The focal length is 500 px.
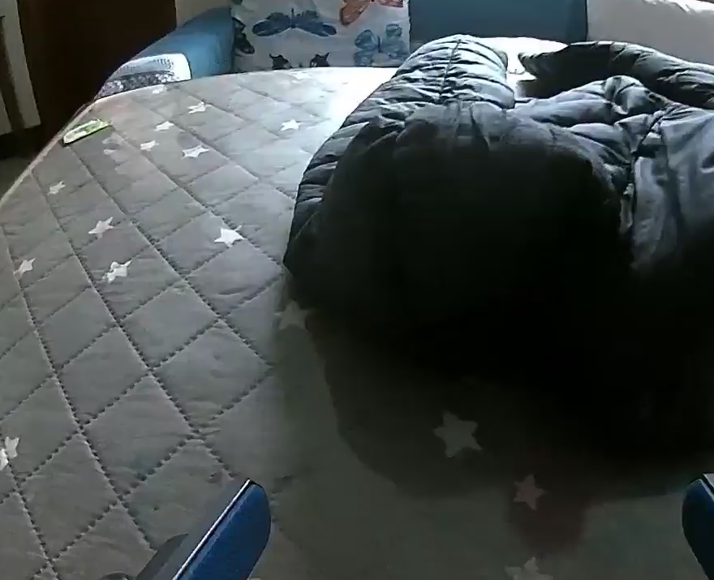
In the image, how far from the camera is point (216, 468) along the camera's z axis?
229mm

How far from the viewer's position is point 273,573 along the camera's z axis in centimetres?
18.9

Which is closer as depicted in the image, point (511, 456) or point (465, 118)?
point (465, 118)

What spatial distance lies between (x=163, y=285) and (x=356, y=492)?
0.649ft

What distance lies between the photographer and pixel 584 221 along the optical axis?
17.1 cm

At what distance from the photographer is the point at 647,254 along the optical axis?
0.153 metres

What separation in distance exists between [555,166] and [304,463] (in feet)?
0.564

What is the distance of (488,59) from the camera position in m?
0.504

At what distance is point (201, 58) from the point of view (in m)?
1.270

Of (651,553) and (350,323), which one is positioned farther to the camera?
(350,323)

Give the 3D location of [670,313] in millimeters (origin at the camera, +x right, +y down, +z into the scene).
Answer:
(109, 7, 150)

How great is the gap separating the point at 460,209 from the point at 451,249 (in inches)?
0.64

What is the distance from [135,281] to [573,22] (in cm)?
166.0

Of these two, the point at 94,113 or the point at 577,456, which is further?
the point at 94,113

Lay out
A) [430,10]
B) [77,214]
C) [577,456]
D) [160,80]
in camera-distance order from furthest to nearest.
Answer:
1. [430,10]
2. [160,80]
3. [77,214]
4. [577,456]

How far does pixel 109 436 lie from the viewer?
24.4cm

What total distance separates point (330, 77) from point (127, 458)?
50.6 centimetres

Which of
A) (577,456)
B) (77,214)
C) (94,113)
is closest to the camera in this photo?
(577,456)

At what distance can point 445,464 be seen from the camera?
0.223 metres

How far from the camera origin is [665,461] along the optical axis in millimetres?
208

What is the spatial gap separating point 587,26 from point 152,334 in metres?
1.709

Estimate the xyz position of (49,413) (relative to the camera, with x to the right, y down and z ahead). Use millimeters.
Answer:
(-192, 67, 255)

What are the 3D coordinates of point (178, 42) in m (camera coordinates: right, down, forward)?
(-0.536, -0.687, 1.221)
